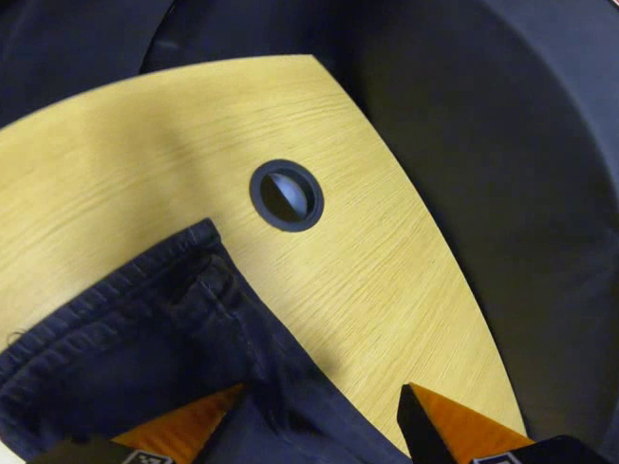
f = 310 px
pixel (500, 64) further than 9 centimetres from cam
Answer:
Yes.
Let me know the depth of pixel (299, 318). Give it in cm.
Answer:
The camera is 18.6 centimetres from pixel (299, 318).
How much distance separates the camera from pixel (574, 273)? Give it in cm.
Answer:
20.9 centimetres, roughly.
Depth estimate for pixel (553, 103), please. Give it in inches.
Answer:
Pixel (553, 103) sits about 6.2 inches away.
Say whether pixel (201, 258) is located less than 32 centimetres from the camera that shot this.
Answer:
Yes.
